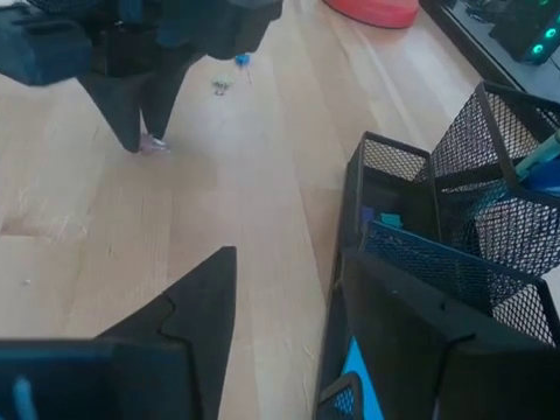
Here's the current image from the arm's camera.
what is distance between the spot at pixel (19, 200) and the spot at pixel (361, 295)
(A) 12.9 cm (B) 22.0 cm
B

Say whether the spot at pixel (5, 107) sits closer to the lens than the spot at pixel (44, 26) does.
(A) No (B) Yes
A

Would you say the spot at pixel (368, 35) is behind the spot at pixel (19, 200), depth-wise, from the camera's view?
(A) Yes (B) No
A

